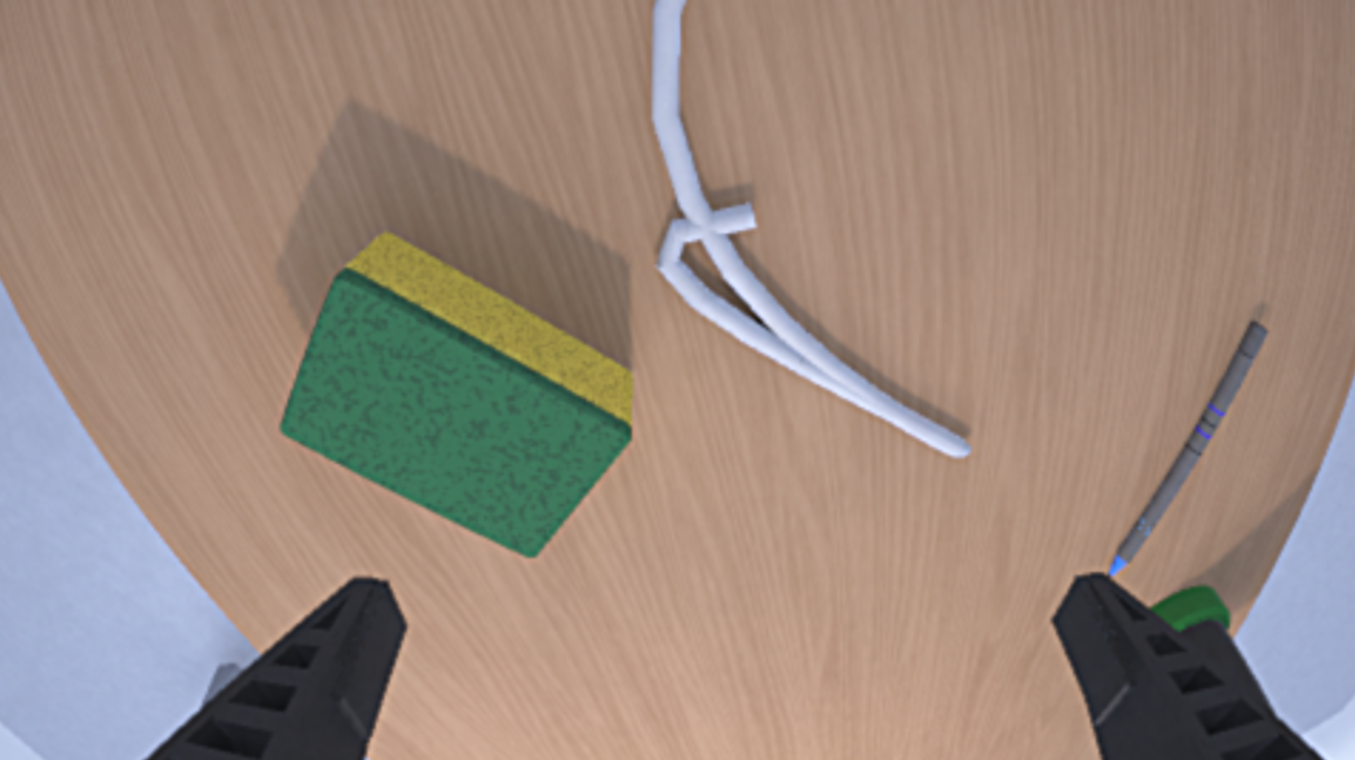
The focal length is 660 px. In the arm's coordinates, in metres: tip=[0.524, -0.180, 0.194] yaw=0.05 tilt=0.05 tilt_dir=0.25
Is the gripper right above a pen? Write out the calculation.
Pen: pixel (1194, 445)
Going straight down, the gripper lands at: (696, 305)
Gap right in the image: about 0.214 m
Gap up in the image: about -0.051 m
Image right, in the arm's axes = (cos(yaw), sin(yaw)) = (cos(0.05), sin(0.05)) = (0.999, 0.050)
Image up, in the arm's axes = (-sin(yaw), cos(yaw)) = (-0.050, 0.999)
Move = gap right * image right + gap up * image up = 0.214 * (0.999, 0.050) + (-0.051) * (-0.050, 0.999) = (0.216, -0.040) m
Goal = tip + move = (0.524, -0.180) + (0.216, -0.040) = (0.740, -0.220) m
Distance to move = sqrt(0.216^2 + (-0.040)^2) = 0.220 m
Lined up (within 0.02 m)? 0.220 >= 0.02, so no
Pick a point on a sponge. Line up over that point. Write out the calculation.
Sponge: pixel (456, 397)
Going straight down, the gripper lands at: (696, 305)
Gap right in the image: about -0.064 m
Gap up in the image: about -0.010 m
Image right, in the arm's axes = (cos(yaw), sin(yaw)) = (cos(0.05), sin(0.05)) = (0.999, 0.050)
Image up, in the arm's axes = (-sin(yaw), cos(yaw)) = (-0.050, 0.999)
Move = gap right * image right + gap up * image up = -0.064 * (0.999, 0.050) + (-0.010) * (-0.050, 0.999) = (-0.063, -0.013) m
Goal = tip + move = (0.524, -0.180) + (-0.063, -0.013) = (0.461, -0.193) m
Distance to move = sqrt((-0.063)^2 + (-0.013)^2) = 0.064 m
Lined up to begin with (within 0.02 m)? 0.064 >= 0.02, so no
